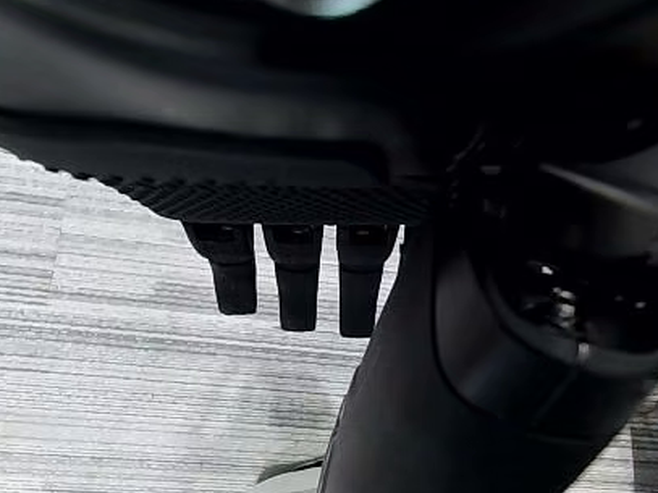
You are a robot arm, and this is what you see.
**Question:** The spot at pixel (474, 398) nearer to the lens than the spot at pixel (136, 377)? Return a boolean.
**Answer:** true

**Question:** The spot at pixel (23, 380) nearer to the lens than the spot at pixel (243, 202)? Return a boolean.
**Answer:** false

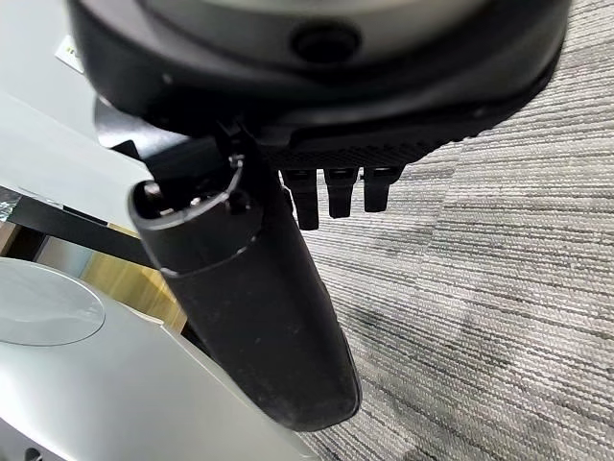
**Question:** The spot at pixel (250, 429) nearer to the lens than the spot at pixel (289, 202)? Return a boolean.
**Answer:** false

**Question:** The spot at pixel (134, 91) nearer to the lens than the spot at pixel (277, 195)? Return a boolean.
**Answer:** true

